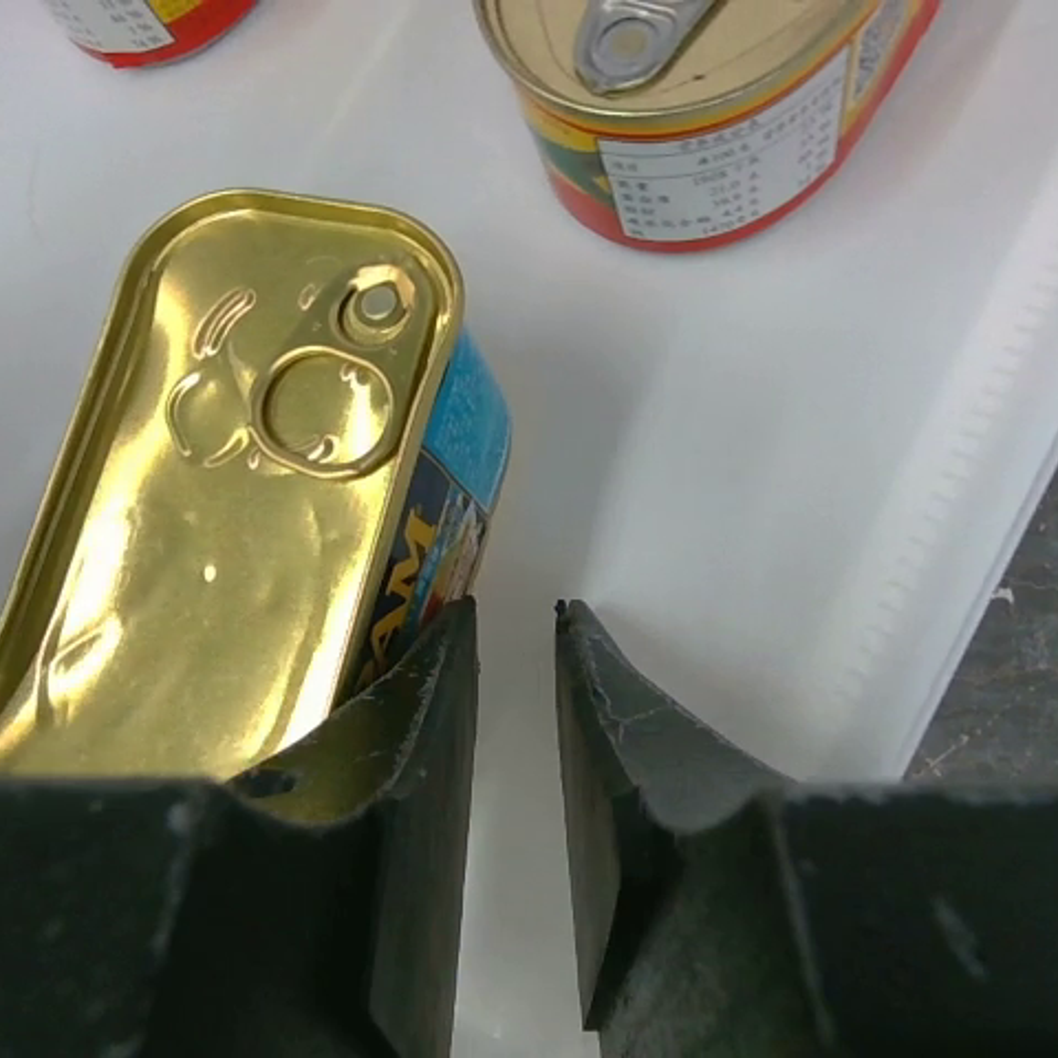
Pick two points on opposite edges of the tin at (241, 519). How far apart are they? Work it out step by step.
True size ≈ 5.9 cm
Opposite edges: (63, 450), (445, 599)
Size in the image = √((445 - 63)² + (599 - 450)²) = 410 px
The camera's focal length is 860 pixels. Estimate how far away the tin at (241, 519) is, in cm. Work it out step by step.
Distance from the camera = focal length · true size / size in the image = 860 · 5.9 / 410 = 12.4 cm
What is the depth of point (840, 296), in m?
0.153
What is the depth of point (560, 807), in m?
0.147
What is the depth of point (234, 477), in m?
0.116
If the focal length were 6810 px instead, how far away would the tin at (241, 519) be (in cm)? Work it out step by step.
Distance from the camera = focal length · true size / size in the image = 6810 · 5.9 / 410 = 98.0 cm
